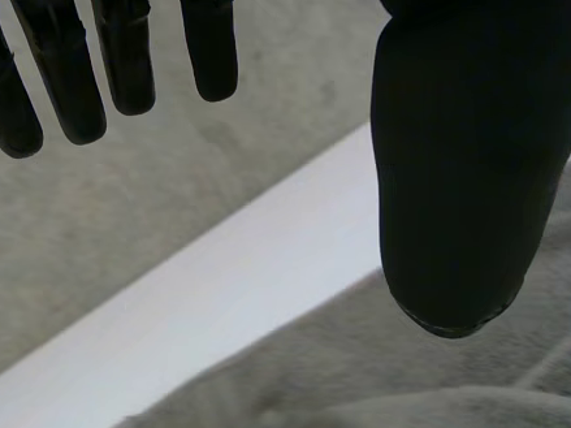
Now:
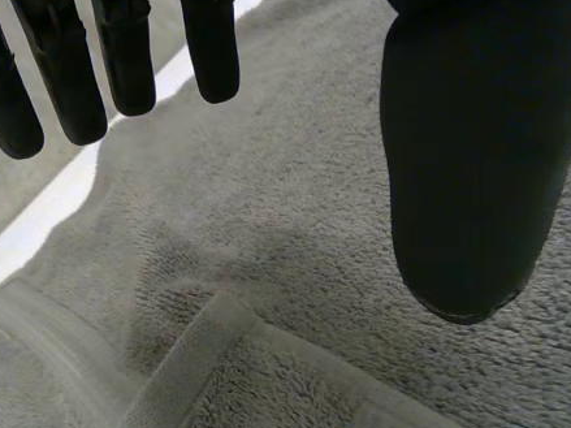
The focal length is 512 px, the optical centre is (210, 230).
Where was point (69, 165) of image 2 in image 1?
[183, 251]
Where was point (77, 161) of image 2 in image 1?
[190, 250]
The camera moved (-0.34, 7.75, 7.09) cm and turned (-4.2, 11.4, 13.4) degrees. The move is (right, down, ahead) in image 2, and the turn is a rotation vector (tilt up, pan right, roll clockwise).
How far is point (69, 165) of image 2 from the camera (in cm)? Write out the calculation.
Same point in image 1: (183, 251)
Lens distortion: small
With the camera's turn undone = (183, 251) rotated by (4.2, -11.4, -13.4) degrees = (81, 232)
Disparity in y = 232 - 165 = 67 px
Pixels from centre = 232 - 230 = 2 px
Depth = (focal length * move down - pixels from centre * move ahead) / disparity = (512 * 7.75 - 2 * 7.09) / 67 = (3968 - 14.18) / 67 = 3953.82 / 67 = 59.0 cm
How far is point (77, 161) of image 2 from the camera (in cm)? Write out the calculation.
Same point in image 1: (190, 250)
Lens distortion: small
With the camera's turn undone = (190, 250) rotated by (4.2, -11.4, -13.4) degrees = (88, 229)
Disparity in y = 229 - 161 = 68 px
Pixels from centre = 229 - 230 = -1 px
Depth = (focal length * move down - pixels from centre * move ahead) / disparity = (512 * 7.75 - (-1) * 7.09) / 68 = (3968 - (-7.09)) / 68 = 3975.09 / 68 = 58.5 cm
